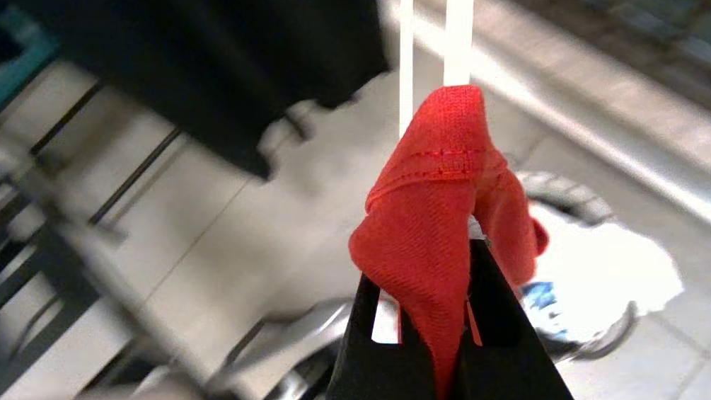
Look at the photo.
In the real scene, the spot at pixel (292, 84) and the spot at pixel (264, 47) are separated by 0.083 metres, point to point.
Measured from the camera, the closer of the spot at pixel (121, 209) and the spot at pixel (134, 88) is the spot at pixel (134, 88).
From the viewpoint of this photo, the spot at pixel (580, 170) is 1.137 metres away.
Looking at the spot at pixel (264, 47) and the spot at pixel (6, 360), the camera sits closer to the spot at pixel (6, 360).
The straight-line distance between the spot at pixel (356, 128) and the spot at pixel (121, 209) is 0.794 metres.
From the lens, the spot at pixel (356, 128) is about 1.351 metres away.
